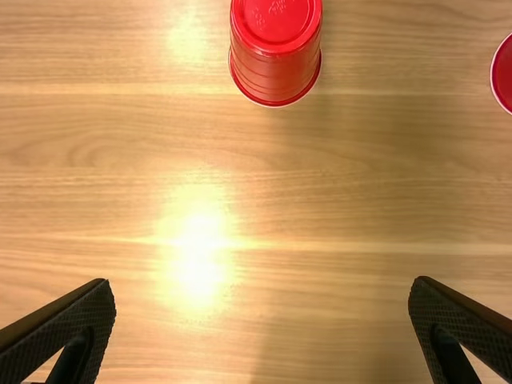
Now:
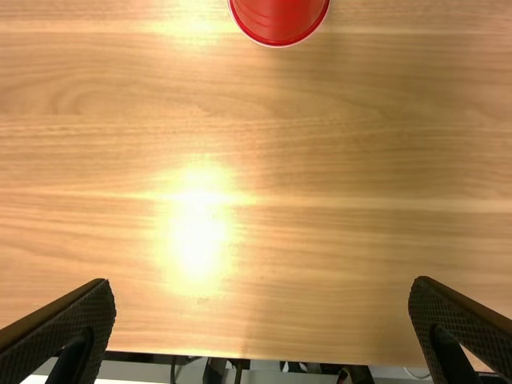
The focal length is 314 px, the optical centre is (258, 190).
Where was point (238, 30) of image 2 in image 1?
[238, 92]
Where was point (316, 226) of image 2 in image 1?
[311, 269]
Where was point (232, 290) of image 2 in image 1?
[233, 328]
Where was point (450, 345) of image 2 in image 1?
on the gripper
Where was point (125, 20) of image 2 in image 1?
[136, 83]
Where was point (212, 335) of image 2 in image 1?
[214, 371]
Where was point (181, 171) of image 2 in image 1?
[186, 218]
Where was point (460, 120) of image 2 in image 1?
[441, 171]
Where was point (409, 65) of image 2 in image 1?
[393, 122]
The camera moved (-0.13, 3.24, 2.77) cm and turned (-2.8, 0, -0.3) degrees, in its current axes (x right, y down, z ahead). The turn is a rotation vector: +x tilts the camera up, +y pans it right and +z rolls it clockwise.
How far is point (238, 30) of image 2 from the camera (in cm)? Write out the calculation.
Match in image 1: (238, 92)
Lens distortion: small
Without the rotation = (238, 92) rotated by (2.8, 0, 0.3) degrees = (238, 75)
Parallax in y = 75 − 30 = 45 px
Pixels from centre = 75 − 190 = -115 px
Depth = (focal length × move down − pixels from centre × move ahead) ÷ parallax = (314 × 3.24 − (-115) × 2.77) ÷ 45 = (1017.36 − (-318.55)) ÷ 45 = 1335.91 ÷ 45 = 29.7 cm
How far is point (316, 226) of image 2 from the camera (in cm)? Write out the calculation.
Match in image 1: (311, 269)
Lens distortion: small
Without the rotation = (311, 269) rotated by (2.8, 0, 0.3) degrees = (310, 253)
Parallax in y = 253 − 226 = 27 px
Pixels from centre = 253 − 190 = 63 px
Depth = (focal length × move down − pixels from centre × move ahead) ÷ parallax = (314 × 3.24 − 63 × 2.77) ÷ 27 = (1017.36 − 174.51) ÷ 27 = 842.85 ÷ 27 = 31.2 cm
